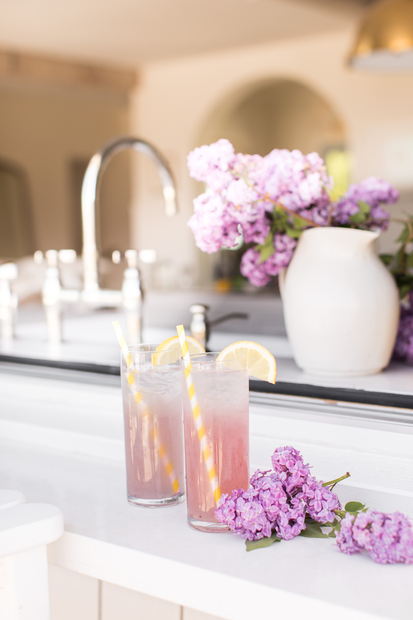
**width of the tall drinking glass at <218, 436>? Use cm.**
It measures about 5.9 centimetres.

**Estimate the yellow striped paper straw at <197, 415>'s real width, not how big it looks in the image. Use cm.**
Probably around 0.7 centimetres.

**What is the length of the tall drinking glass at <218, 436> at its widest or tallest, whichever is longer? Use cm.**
Around 16.1 centimetres long.

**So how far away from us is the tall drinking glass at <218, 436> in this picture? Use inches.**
35.3 inches or so.

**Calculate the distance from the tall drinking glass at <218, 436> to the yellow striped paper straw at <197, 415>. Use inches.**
~1.0 inches

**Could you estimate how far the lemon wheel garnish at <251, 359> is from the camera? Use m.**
Looks like 0.918 metres.

